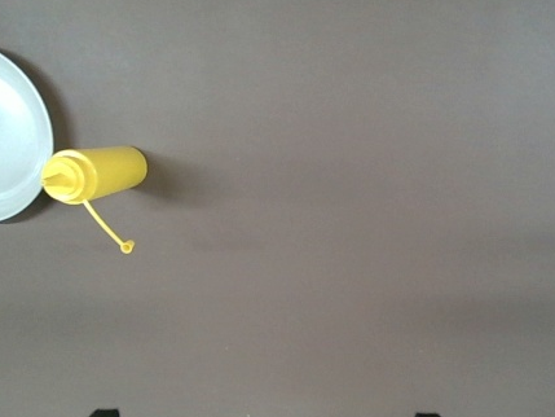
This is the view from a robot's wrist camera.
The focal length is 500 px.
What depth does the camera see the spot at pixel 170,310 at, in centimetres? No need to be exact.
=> 61
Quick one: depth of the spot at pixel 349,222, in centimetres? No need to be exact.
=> 57
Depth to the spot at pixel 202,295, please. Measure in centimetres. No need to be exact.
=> 60
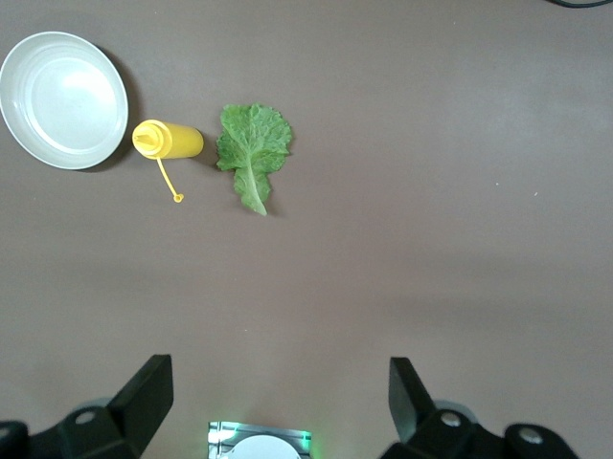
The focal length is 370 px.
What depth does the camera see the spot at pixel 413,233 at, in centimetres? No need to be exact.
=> 61
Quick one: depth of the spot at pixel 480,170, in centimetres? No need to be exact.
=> 59
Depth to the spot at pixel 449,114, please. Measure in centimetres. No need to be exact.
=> 57
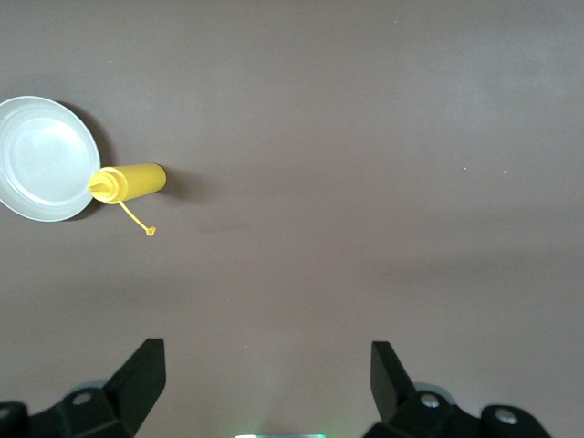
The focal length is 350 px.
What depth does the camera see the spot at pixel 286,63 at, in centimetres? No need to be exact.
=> 54
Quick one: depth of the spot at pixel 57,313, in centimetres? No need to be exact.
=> 65
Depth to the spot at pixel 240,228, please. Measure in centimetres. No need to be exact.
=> 60
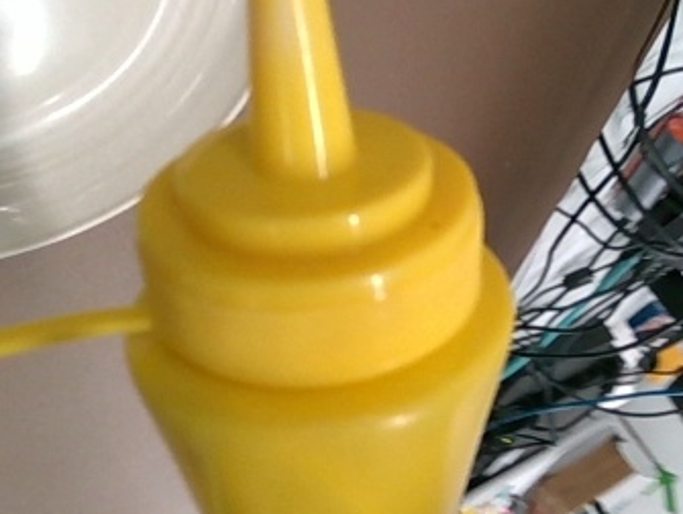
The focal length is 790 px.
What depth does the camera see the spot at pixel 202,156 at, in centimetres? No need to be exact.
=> 8
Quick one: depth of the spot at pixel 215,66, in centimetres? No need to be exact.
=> 30
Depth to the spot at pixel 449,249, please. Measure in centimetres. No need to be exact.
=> 8
